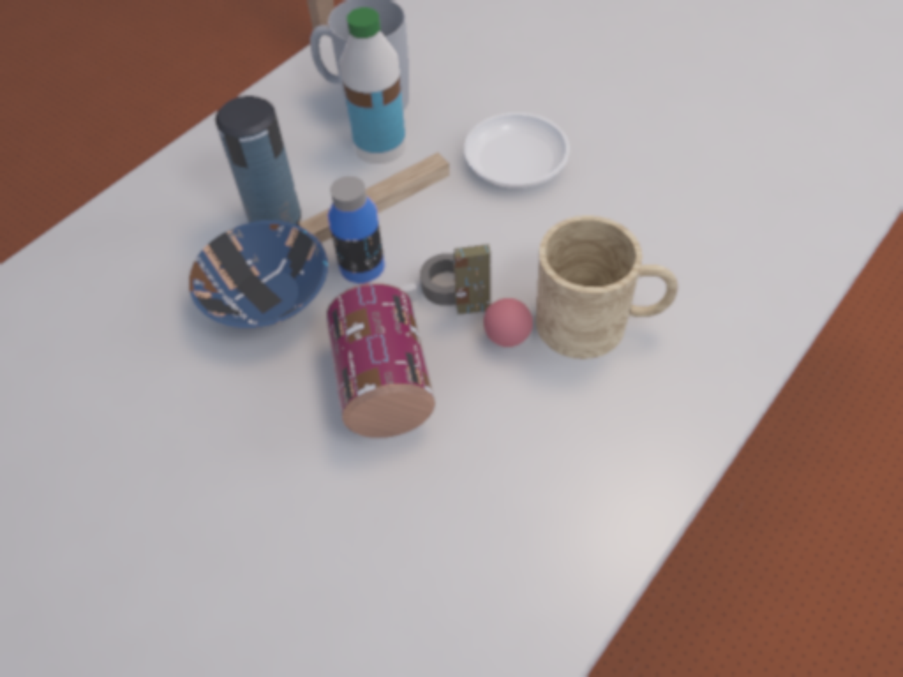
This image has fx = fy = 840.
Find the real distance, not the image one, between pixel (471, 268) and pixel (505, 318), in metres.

0.050 m.

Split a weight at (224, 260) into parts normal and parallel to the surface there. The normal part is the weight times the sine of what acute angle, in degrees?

41 degrees.

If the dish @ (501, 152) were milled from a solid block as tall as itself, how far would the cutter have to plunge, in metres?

0.015 m.

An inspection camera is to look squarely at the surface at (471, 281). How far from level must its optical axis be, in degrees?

0 degrees.

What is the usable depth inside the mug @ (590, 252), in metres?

0.088 m.

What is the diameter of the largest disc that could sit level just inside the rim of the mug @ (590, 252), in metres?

0.073 m.

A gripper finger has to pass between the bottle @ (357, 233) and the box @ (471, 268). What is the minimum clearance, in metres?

0.080 m.

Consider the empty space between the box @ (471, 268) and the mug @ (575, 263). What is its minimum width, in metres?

0.039 m.

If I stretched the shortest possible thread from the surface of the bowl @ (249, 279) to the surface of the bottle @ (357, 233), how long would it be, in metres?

0.009 m.

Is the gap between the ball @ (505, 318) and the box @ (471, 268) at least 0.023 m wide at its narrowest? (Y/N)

N.

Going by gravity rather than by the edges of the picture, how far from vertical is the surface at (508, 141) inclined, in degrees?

88 degrees.

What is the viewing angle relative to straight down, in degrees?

36 degrees.

